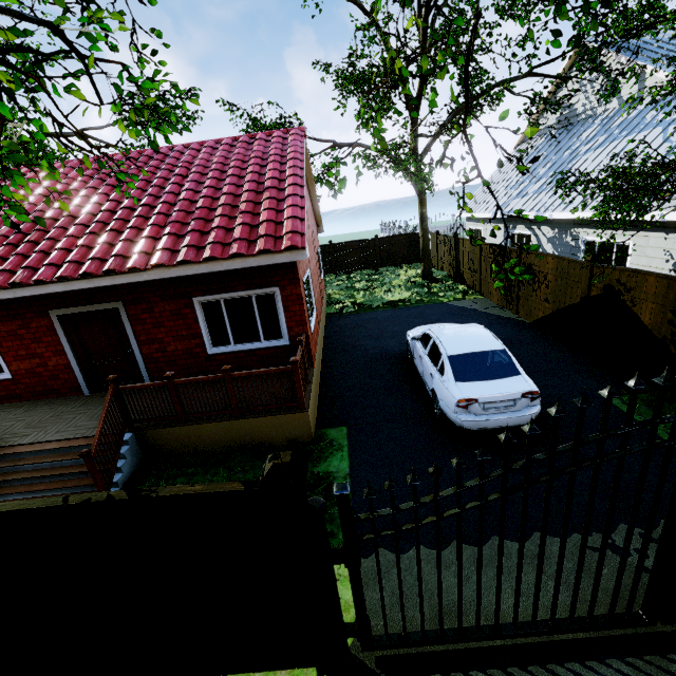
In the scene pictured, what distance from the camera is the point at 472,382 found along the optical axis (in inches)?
245

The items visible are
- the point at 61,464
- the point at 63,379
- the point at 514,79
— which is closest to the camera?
the point at 61,464

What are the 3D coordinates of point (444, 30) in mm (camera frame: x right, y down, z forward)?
(3700, -10732, 11781)

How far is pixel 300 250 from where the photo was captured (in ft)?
22.5

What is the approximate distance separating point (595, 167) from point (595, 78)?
5474mm

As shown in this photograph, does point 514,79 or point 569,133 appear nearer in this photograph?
point 514,79

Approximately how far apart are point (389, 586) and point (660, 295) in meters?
7.31

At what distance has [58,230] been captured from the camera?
8.12m

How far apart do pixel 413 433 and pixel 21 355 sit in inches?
373

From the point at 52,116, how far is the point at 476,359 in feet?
26.0

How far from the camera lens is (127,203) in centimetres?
857

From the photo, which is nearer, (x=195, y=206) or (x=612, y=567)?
(x=612, y=567)

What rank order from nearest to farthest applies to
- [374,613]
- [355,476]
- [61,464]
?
1. [374,613]
2. [355,476]
3. [61,464]

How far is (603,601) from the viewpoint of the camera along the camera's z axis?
3725 millimetres

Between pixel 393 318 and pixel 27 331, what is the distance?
1118cm

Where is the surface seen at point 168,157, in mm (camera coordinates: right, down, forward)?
(-5157, -5478, 10281)

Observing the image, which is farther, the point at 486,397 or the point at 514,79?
the point at 514,79

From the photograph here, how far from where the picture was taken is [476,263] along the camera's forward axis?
1535cm

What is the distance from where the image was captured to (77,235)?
7957mm

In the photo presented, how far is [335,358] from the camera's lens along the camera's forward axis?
1062 cm

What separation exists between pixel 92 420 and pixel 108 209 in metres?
5.18

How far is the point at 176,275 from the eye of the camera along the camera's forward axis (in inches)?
275

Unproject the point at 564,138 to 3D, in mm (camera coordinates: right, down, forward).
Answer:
(9903, -8702, 14773)
